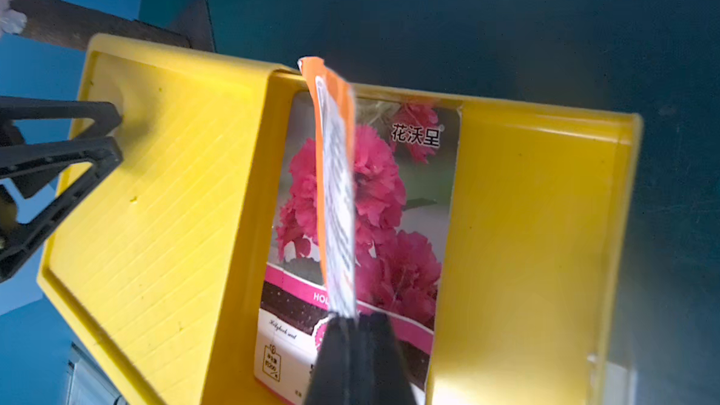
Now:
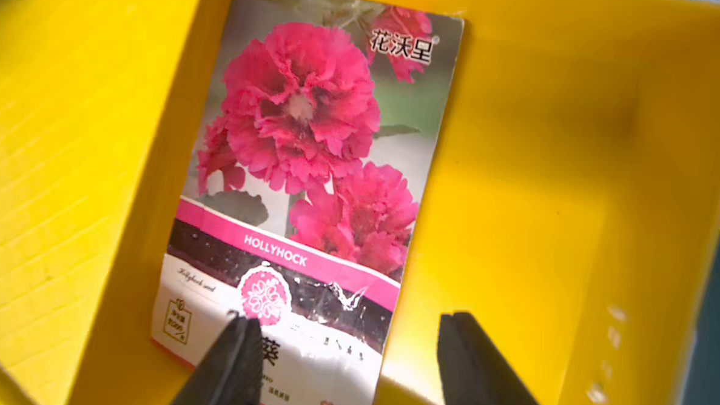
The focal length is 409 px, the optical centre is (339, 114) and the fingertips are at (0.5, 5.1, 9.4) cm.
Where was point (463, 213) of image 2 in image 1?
[477, 271]
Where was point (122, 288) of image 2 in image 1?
[228, 335]
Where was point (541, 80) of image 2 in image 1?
[524, 164]
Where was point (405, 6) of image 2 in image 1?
[415, 103]
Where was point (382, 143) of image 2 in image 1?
[409, 214]
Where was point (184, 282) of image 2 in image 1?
[274, 331]
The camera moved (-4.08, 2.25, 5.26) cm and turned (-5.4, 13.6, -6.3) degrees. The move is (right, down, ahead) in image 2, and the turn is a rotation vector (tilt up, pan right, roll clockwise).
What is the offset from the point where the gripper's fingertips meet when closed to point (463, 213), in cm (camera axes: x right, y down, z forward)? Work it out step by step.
In image 1: (477, 271)
Lens distortion: small
With the camera's turn undone = (477, 271) rotated by (5.4, -13.6, 6.3) degrees = (358, 230)
Parallax in x = 358 - 463 = -105 px
Pixels from centre = 358 - 339 = 19 px
Depth = (focal length * move right - pixels from centre * move ahead) / parallax = (409 * (-4.08) - 19 * 5.26) / (-105) = (-1668.72 - 99.94) / (-105) = -1768.66 / (-105) = 16.8 cm
Right of the camera: about 5.1 cm
Down from the camera: about 3.8 cm
Offset = (right, down, depth) - fingertips = (5.1, 3.8, 16.8) - (0.5, 5.1, 9.4) = (4.6, -1.3, 7.4) cm
Would the fingertips close on that exact spot? no
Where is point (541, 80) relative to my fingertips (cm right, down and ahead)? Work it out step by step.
In image 1: (524, 164)
Lens distortion: small
With the camera's turn undone = (524, 164) rotated by (5.4, -13.6, 6.3) degrees = (412, 136)
Parallax in x = 412 - 541 = -129 px
Pixels from centre = 412 - 339 = 73 px
Depth = (focal length * move right - pixels from centre * move ahead) / parallax = (409 * (-4.08) - 73 * 5.26) / (-129) = (-1668.72 - 383.98) / (-129) = -2052.7 / (-129) = 15.9 cm
Right of the camera = (x - centre x) * depth / focal length = (541 - 339) * 15.9 / 409 = 7.9 cm
Down from the camera = (y - centre y) * depth / focal length = (80 - 114) * 15.9 / 409 = -1.3 cm
Offset = (right, down, depth) - fingertips = (7.9, -1.3, 15.9) - (0.5, 5.1, 9.4) = (7.4, -6.4, 6.5) cm
Would the fingertips close on that exact spot? no
